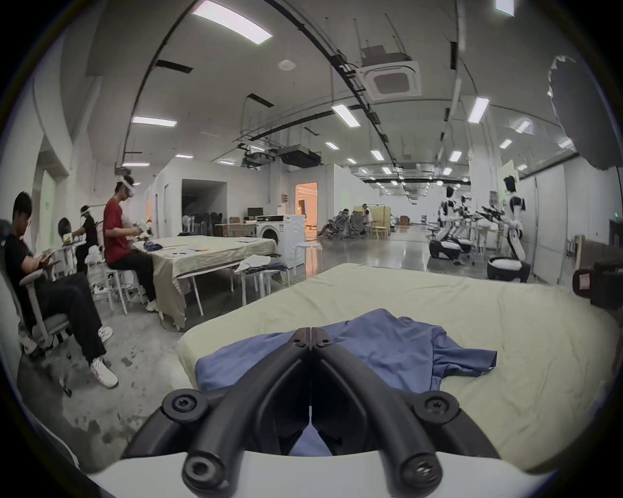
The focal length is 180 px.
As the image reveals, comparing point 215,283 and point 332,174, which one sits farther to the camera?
point 332,174

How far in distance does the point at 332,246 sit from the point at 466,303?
489.8cm

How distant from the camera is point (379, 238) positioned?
265.35 inches

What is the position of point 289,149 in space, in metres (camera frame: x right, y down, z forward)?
(-0.858, -3.853, 6.351)

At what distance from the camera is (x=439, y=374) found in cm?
26.9

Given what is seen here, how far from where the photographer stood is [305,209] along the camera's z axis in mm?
8618

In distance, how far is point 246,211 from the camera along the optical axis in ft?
23.92

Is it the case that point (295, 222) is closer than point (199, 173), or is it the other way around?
point (295, 222)

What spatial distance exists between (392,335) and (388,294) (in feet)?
1.14

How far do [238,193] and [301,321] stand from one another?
24.352 feet

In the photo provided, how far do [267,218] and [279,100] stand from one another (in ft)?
18.30

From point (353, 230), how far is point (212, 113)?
7.38m

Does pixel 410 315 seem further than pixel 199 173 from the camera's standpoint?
No

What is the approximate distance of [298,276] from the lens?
2599 millimetres

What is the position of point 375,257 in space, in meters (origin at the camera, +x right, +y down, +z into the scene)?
(1.408, 0.169, 3.911)

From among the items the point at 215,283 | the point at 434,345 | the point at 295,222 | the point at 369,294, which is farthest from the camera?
the point at 295,222

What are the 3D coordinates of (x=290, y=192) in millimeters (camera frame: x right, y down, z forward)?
(-999, -2721, 8401)

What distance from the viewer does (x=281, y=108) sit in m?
5.74

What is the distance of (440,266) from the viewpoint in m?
2.94

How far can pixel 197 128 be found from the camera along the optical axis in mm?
5917

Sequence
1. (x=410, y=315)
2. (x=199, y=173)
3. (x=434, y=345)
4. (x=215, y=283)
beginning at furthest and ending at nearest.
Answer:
(x=199, y=173) > (x=215, y=283) > (x=410, y=315) > (x=434, y=345)

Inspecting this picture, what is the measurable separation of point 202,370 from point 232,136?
9.63 meters

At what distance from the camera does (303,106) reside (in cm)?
550.2
